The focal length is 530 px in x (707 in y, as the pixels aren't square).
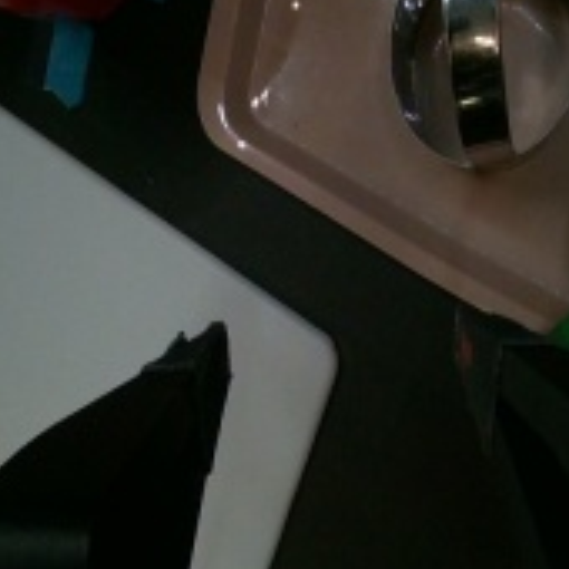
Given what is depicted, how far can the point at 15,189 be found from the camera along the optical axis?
0.260 meters

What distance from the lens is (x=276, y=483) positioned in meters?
0.207

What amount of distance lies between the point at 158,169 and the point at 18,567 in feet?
0.553

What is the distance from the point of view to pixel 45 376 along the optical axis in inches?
10.05

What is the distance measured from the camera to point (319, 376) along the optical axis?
19.8 cm

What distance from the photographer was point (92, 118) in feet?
0.799

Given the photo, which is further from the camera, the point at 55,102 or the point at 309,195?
the point at 55,102

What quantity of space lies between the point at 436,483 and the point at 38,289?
191mm

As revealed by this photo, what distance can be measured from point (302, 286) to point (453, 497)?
0.259ft

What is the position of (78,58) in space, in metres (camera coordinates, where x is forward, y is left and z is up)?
(0.245, 0.094, 0.078)

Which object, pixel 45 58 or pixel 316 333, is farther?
pixel 45 58

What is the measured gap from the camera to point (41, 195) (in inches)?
9.96

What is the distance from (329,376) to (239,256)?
2.05 inches

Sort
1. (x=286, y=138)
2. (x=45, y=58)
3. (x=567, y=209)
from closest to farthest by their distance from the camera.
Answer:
(x=567, y=209), (x=286, y=138), (x=45, y=58)

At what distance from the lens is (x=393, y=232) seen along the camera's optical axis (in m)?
0.178

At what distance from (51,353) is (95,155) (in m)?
0.073

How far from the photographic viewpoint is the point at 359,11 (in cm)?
18.8

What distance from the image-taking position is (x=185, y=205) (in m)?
0.224

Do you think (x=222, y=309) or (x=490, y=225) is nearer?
(x=490, y=225)

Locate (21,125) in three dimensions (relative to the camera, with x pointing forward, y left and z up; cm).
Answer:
(25.8, 12.6, 5.7)

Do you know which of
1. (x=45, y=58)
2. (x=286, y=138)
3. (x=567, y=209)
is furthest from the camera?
(x=45, y=58)

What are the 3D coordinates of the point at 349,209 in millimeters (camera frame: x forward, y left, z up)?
(184, -23, 20)
